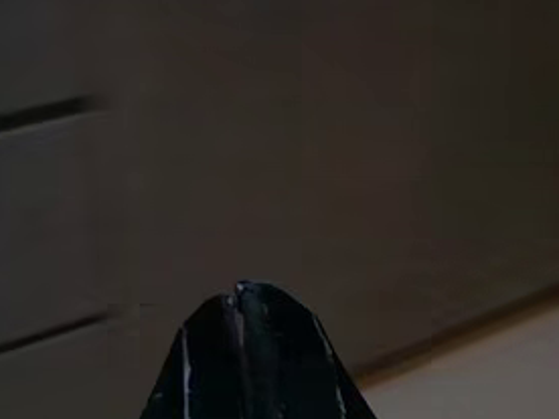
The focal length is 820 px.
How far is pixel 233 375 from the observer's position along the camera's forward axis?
85 millimetres

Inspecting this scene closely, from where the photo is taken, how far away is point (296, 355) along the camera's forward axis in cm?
8.8

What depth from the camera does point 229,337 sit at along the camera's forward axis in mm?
92

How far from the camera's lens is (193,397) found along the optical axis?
8.2 cm
